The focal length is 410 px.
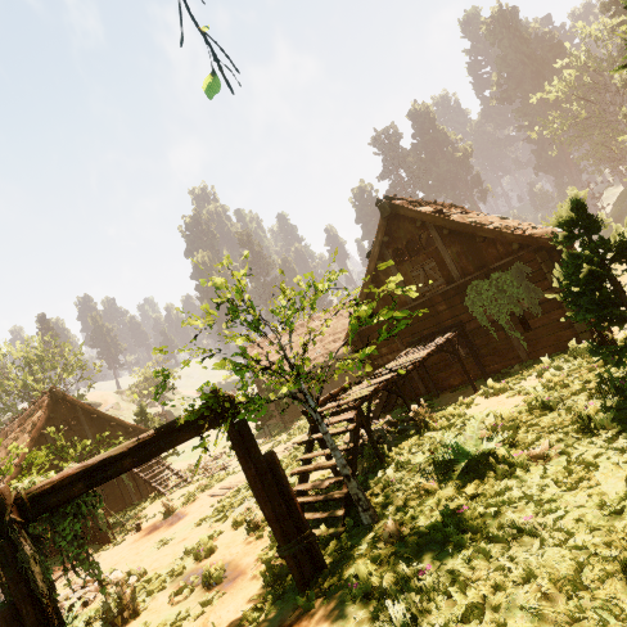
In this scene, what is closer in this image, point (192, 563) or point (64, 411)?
point (192, 563)

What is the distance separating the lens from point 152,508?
19.0 meters

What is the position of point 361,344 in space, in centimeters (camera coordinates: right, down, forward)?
(204, 143, 1852)

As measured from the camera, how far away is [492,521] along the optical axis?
5848mm

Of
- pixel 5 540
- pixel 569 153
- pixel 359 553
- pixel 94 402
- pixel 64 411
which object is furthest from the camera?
pixel 569 153

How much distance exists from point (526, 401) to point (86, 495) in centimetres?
876

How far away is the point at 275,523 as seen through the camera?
6695mm

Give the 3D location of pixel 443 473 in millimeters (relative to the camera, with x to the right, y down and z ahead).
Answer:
(2309, 2897, 7570)

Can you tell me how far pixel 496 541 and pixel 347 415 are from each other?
4401 mm

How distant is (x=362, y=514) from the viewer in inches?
291

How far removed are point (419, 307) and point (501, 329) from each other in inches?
120

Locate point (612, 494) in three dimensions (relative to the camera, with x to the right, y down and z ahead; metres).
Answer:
(3.69, 2.26, 5.42)

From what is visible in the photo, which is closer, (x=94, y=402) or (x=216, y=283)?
(x=216, y=283)

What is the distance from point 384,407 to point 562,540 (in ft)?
40.2

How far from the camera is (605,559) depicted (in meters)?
4.54

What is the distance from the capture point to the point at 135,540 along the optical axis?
14940 millimetres

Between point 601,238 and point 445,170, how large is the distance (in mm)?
81682

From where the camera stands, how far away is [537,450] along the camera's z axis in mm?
6921

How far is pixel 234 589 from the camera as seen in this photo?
8.08 m

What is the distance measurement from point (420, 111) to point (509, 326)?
7965 centimetres

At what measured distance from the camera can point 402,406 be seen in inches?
686

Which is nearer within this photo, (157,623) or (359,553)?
(359,553)

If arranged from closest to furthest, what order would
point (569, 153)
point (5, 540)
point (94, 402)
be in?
point (5, 540)
point (94, 402)
point (569, 153)
